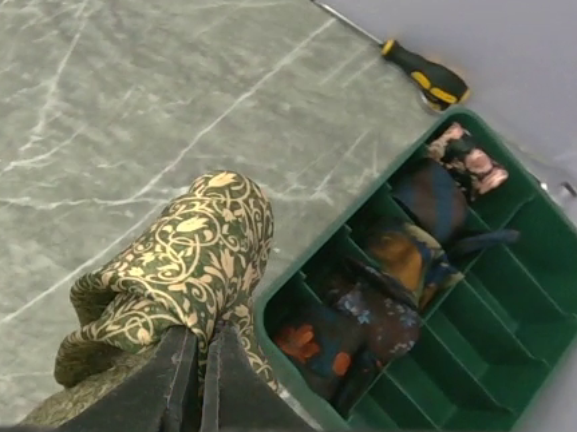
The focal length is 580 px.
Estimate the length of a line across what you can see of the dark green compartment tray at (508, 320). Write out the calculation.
Real span ≈ 23.3 cm
Edges: (344, 214), (530, 403)
Span in pixels = √((530 − 344)² + (403 − 214)²) = 265 px
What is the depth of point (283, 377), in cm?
45.6
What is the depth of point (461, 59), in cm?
60.7
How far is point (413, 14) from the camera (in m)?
0.59
